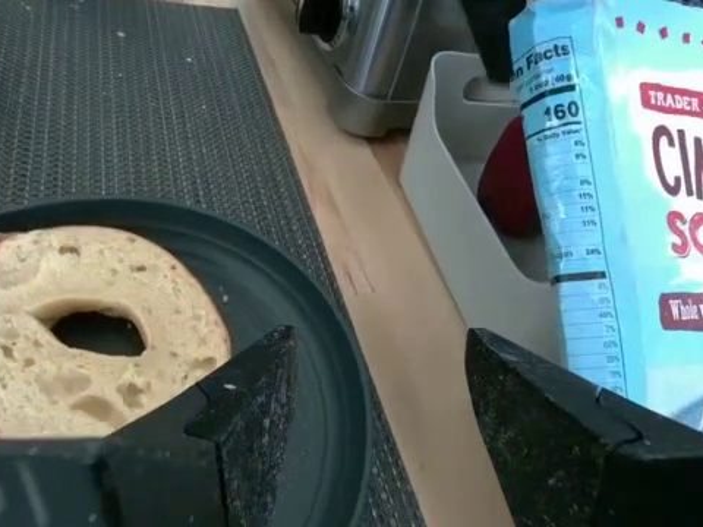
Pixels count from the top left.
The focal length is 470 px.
- the bagel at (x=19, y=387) offset above or below gripper aim (wrist camera): Down by 3.6 centimeters
- the bagel lateral position vs fingertips: Left by 11.7 centimeters
- fingers to the bagel forward along the tool axis: 3.5 centimeters
